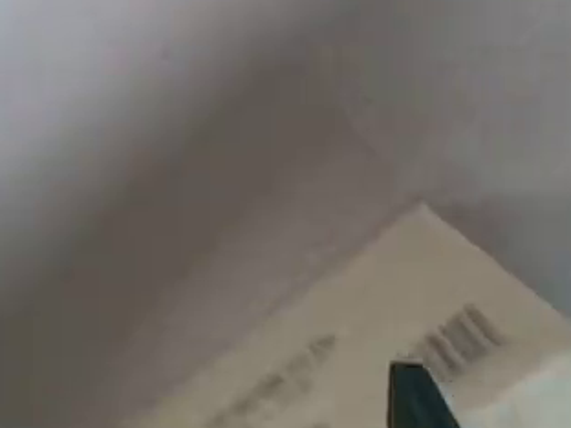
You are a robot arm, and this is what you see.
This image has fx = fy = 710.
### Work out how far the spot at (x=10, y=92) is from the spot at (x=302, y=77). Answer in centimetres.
19.7cm

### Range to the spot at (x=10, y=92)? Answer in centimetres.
45.1cm

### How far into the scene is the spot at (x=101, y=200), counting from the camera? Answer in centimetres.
48.5cm

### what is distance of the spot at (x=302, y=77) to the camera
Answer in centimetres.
48.5cm

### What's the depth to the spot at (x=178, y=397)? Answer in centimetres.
53.9cm

